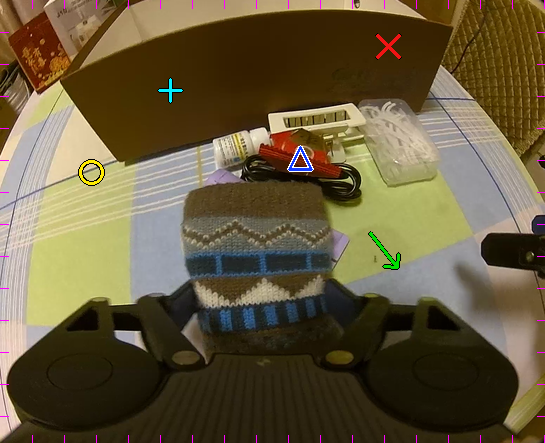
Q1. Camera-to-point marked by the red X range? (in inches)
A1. 6.6 inches or so.

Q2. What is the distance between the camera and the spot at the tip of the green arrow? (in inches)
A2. 7.1 inches.

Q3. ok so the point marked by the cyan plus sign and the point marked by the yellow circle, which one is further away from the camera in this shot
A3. The point marked by the yellow circle is further away.

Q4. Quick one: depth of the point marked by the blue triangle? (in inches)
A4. Roughly 6.3 inches from the viewpoint.

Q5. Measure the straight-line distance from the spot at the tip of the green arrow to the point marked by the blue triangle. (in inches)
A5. Close to 4.3 inches.

